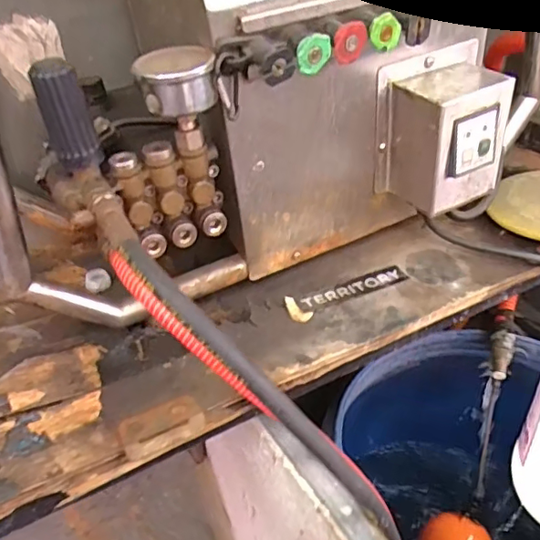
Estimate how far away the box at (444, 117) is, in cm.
48.2
